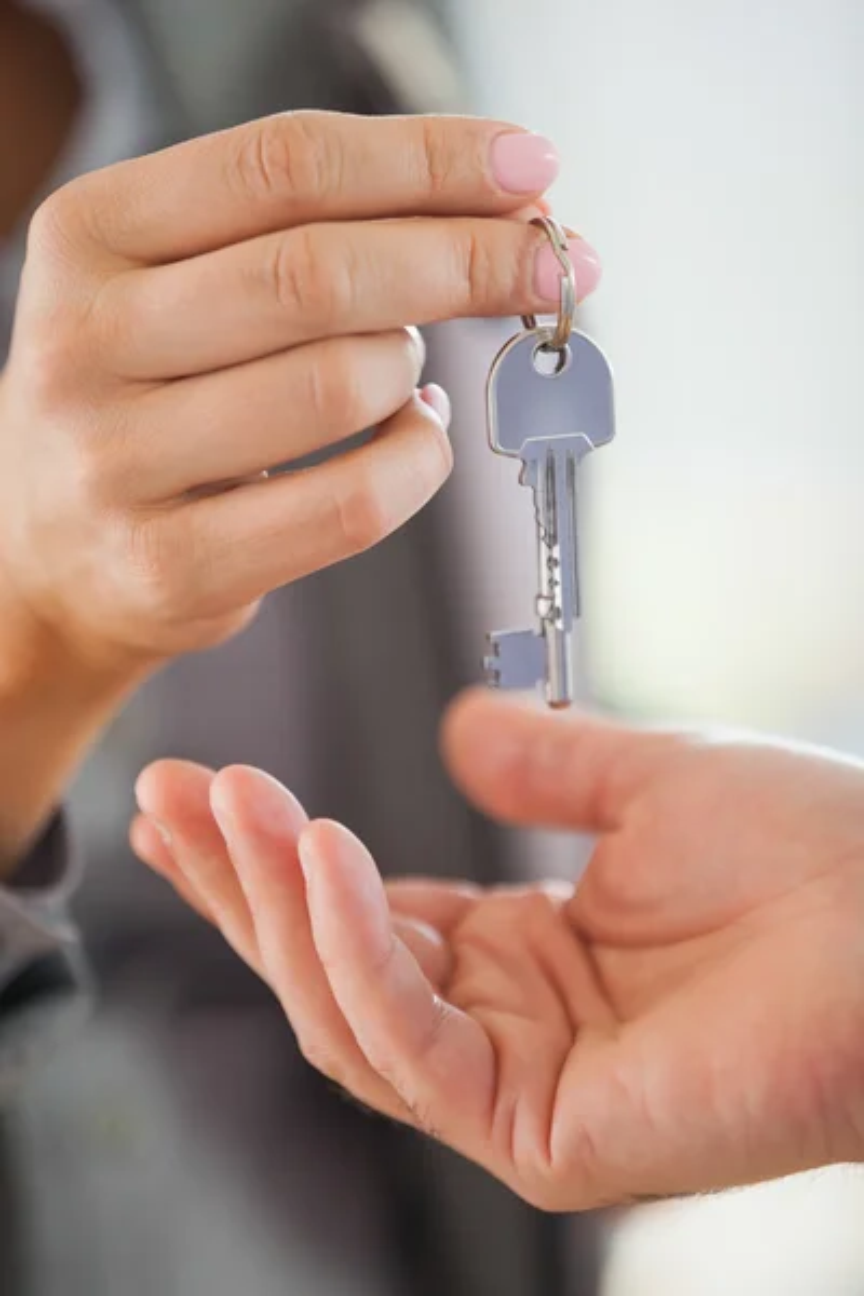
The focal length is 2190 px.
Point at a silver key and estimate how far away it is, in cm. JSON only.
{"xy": [551, 454], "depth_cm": 35.7}
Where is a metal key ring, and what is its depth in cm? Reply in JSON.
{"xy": [567, 286], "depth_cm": 34.8}
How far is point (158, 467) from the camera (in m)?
0.372
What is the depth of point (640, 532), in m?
0.485
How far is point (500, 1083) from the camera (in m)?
0.362
